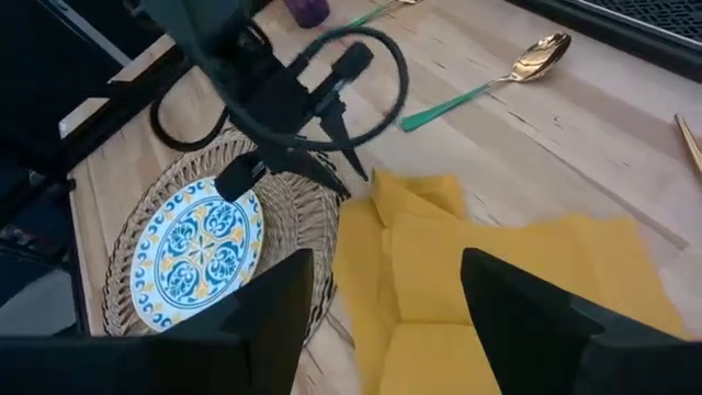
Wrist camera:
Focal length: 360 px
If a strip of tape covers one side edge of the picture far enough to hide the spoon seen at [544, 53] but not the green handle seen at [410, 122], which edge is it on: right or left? right
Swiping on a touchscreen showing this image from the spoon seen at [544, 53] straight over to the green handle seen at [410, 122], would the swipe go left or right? left
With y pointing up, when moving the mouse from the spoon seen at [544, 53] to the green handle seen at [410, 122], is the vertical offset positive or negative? negative
